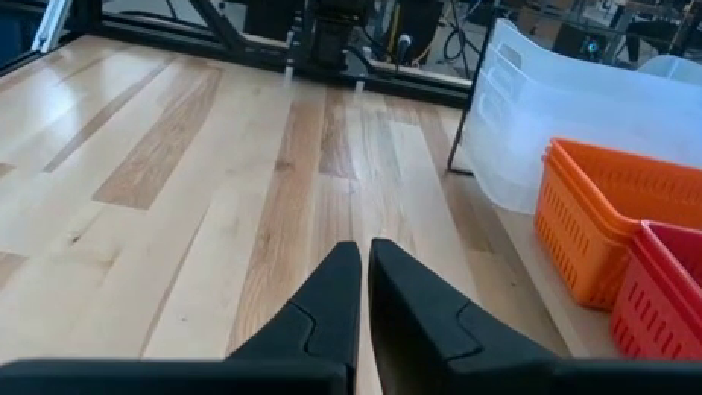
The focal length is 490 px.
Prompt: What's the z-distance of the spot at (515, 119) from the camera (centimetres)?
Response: 39.1 centimetres or so.

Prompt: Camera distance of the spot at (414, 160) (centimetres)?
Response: About 57.9 centimetres from the camera.

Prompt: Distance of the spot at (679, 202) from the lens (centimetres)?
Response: Approximately 39.3 centimetres.

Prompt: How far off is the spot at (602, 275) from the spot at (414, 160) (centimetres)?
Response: It's about 29.5 centimetres.

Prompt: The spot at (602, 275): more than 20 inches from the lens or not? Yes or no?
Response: No.

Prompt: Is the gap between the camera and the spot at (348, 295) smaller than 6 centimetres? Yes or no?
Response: No.

